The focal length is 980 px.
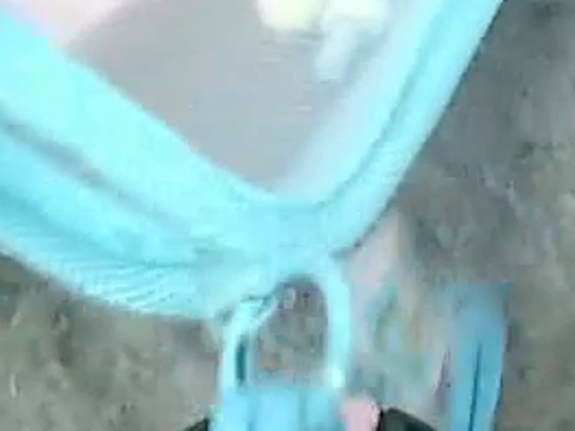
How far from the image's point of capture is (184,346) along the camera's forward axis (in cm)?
22.0

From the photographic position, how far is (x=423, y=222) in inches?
9.04

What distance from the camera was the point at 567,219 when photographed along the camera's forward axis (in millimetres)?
232

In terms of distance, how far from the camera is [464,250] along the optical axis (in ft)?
0.753

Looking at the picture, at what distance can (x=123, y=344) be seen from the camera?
0.718 feet

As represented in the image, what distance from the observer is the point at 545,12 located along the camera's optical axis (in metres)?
0.240

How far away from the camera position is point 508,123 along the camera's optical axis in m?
0.235

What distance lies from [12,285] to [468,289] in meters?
0.102

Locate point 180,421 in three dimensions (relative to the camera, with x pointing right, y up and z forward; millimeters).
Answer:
(-23, -45, 217)

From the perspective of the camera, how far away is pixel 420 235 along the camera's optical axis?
229 mm

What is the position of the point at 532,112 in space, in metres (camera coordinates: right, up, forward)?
(0.059, 0.025, 0.236)

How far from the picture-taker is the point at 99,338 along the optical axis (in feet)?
0.717

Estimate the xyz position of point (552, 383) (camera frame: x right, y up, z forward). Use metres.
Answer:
(0.062, -0.040, 0.226)
